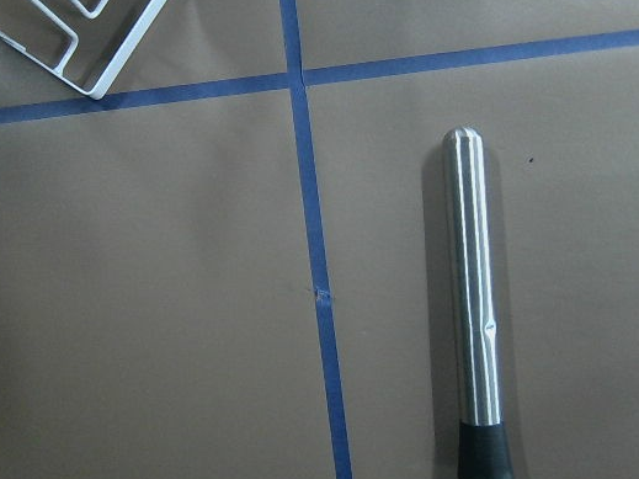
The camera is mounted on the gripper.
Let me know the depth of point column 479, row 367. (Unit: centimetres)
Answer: approximately 33.9 cm
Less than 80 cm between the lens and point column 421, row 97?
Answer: yes
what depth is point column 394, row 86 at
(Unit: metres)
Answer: approximately 0.350 m
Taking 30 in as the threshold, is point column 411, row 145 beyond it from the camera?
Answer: no
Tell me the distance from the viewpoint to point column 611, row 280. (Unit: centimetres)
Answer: approximately 35.0 cm
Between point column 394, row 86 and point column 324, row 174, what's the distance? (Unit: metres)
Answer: approximately 0.069 m
